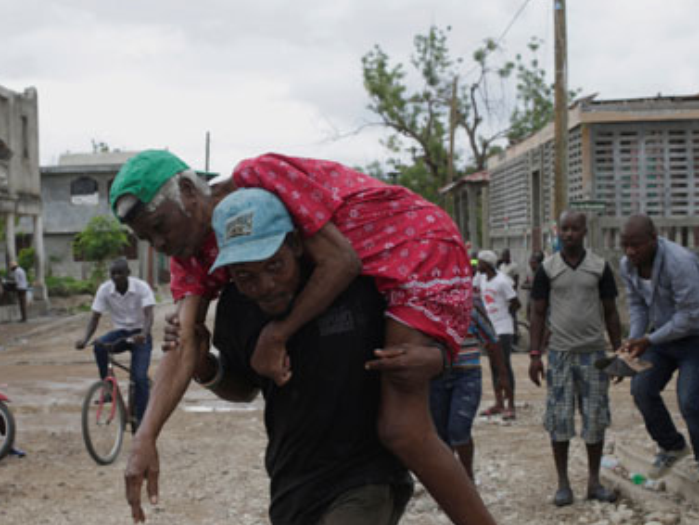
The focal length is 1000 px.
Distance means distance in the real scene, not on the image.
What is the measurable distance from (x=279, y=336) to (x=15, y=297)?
2681 cm

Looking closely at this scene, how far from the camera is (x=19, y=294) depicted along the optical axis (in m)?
26.2

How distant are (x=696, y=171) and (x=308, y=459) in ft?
52.8

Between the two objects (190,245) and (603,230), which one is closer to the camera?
(190,245)

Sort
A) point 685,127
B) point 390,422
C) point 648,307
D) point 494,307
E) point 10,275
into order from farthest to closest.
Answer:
1. point 10,275
2. point 685,127
3. point 494,307
4. point 648,307
5. point 390,422

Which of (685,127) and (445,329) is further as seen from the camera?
(685,127)

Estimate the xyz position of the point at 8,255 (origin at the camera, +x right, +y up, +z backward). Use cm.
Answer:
(-982, 22, -2829)

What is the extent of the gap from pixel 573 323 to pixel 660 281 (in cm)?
63

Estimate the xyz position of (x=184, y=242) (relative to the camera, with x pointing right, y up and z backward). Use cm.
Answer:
(-49, 6, -294)

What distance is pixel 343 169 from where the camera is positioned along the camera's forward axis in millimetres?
2894

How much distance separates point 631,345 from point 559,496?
1.19 meters

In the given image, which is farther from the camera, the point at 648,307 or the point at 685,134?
the point at 685,134

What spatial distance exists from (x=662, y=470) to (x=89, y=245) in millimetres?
31761

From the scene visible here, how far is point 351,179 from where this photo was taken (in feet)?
9.40

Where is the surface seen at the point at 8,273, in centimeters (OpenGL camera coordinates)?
(-949, -30, -2735)

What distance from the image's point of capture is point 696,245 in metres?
17.7

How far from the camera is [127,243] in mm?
37719

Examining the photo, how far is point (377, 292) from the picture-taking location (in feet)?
9.36

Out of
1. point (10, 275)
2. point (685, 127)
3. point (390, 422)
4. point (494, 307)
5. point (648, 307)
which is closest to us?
point (390, 422)

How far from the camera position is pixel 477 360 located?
22.5ft

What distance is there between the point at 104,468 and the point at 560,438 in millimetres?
4078

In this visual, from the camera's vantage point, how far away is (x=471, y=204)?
29.7 meters

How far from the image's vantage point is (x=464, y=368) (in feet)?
21.7
